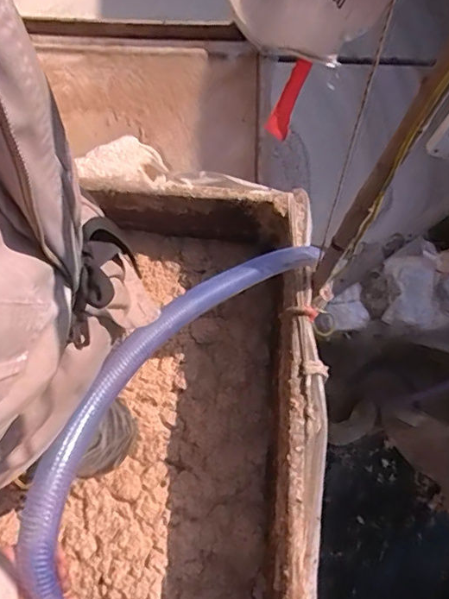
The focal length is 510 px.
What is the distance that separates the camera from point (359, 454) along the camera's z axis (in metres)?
2.163

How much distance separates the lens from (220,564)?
1.175 m

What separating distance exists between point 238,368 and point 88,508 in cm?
49.5

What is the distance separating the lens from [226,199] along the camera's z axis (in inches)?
48.10

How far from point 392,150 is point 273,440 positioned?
78.2cm

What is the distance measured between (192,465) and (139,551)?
0.225 metres

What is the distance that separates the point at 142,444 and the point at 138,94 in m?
1.382

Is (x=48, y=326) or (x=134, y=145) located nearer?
(x=48, y=326)

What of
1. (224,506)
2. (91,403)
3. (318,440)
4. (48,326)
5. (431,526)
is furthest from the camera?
(431,526)

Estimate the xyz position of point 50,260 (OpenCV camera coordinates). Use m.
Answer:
(-0.117, -0.027, 0.340)

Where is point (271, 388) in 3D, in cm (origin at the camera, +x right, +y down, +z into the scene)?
(11.8, 22.6, 130.1)

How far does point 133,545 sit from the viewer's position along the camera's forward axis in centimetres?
117.3

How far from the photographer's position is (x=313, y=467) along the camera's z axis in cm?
105.1

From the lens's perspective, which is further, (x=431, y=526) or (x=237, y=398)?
(x=431, y=526)

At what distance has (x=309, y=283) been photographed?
45.92 inches

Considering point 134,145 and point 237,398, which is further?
point 134,145

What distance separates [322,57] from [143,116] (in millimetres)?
1526

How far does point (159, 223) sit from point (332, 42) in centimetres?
82.9

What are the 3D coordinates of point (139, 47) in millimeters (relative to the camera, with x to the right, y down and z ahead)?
(-332, -984, 1968)

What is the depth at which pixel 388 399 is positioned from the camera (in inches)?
84.88

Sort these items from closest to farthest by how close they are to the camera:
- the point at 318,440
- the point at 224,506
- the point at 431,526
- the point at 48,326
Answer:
1. the point at 48,326
2. the point at 318,440
3. the point at 224,506
4. the point at 431,526

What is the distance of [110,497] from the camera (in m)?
1.207

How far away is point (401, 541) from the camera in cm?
215.2
